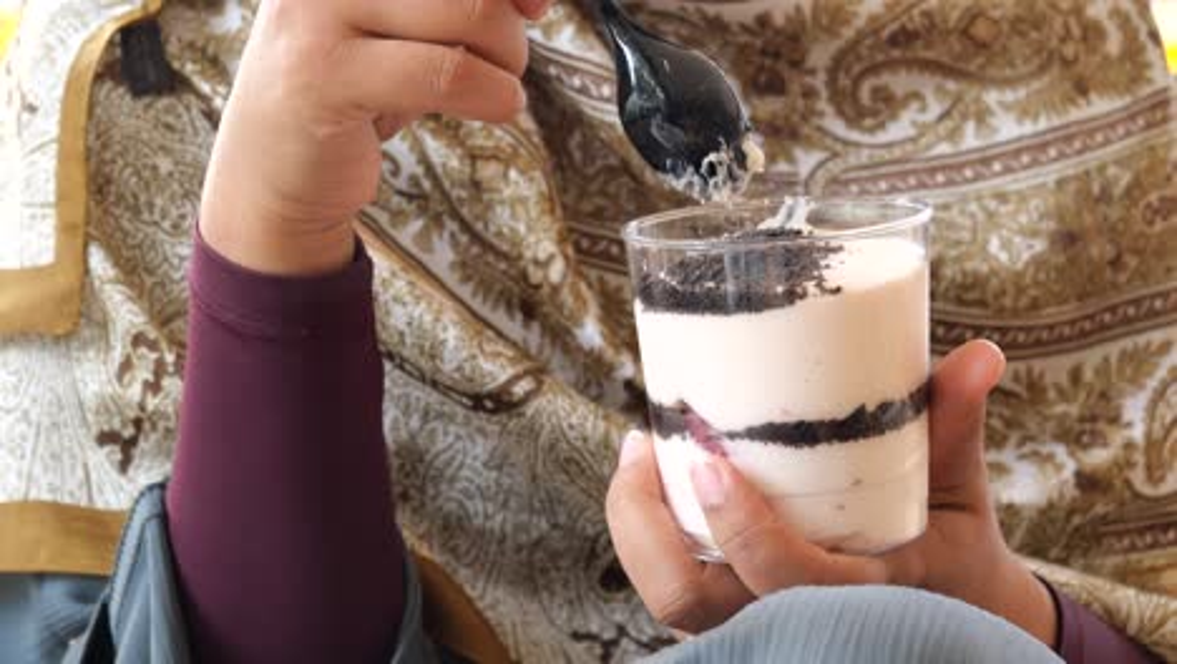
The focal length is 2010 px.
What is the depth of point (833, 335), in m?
0.471
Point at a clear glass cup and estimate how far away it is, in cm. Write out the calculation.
Location: (790, 360)
Opposite edges: (723, 204), (871, 552)
Span in the image = sqrt((871 - 723)^2 + (552 - 204)^2) = 378 px
Actual span: about 9.0 cm
Distance from the camera = focal length * actual span / span in the image = 2010 * 9.0 / 378 = 47.9 cm
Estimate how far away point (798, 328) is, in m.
0.470
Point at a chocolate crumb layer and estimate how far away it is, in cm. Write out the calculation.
Location: (798, 428)
Opposite edges: (655, 431), (926, 408)
Span in the image = sqrt((926 - 655)^2 + (431 - 408)^2) = 272 px
Actual span: about 6.6 cm
Distance from the camera = focal length * actual span / span in the image = 2010 * 6.6 / 272 = 48.8 cm
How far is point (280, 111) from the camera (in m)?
0.503
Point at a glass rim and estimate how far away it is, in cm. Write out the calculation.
Location: (775, 204)
Opposite edges: (622, 232), (931, 212)
Span in the image = sqrt((931 - 622)^2 + (232 - 212)^2) = 310 px
Actual span: about 7.5 cm
Distance from the camera = focal length * actual span / span in the image = 2010 * 7.5 / 310 = 48.6 cm
